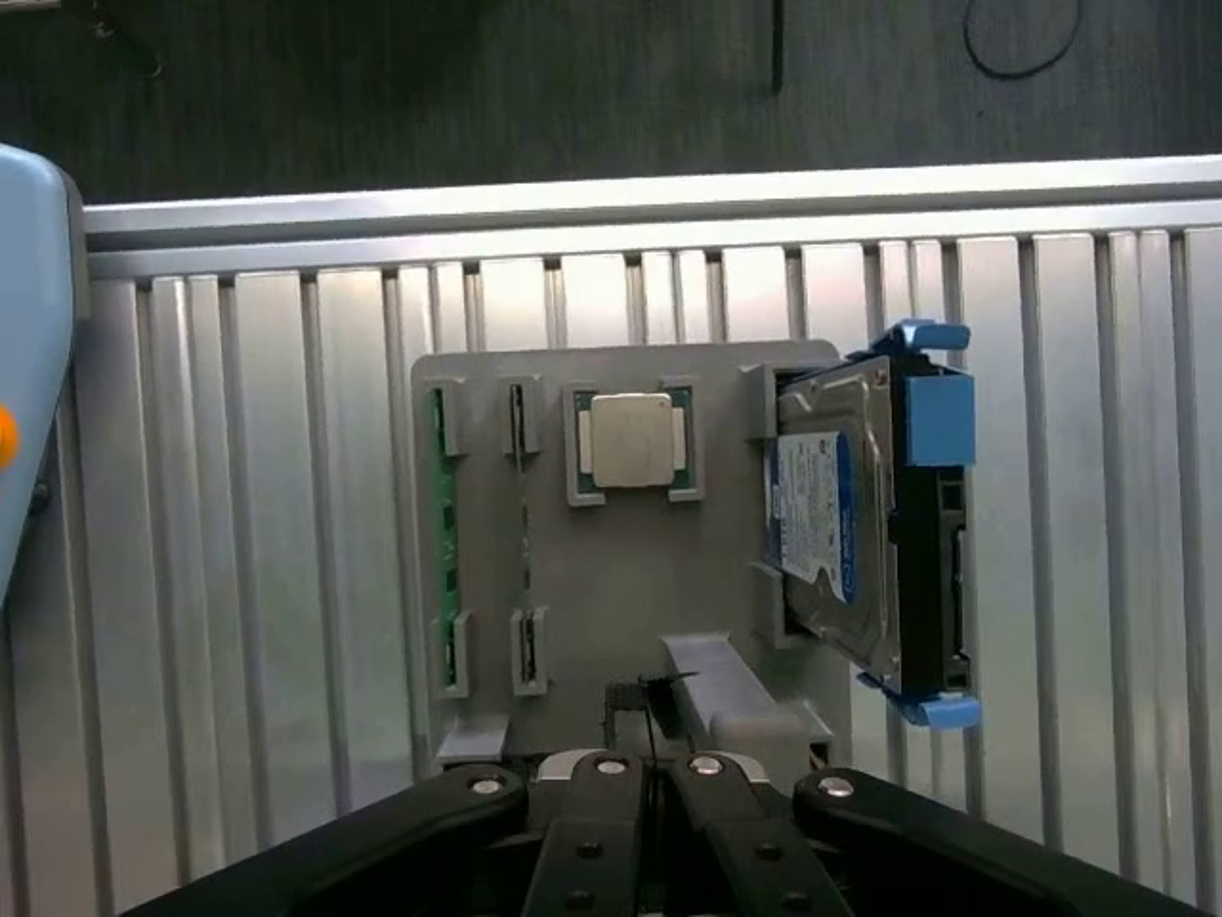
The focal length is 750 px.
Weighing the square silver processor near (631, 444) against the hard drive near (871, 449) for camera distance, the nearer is the hard drive.
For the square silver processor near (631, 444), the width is four centimetres.
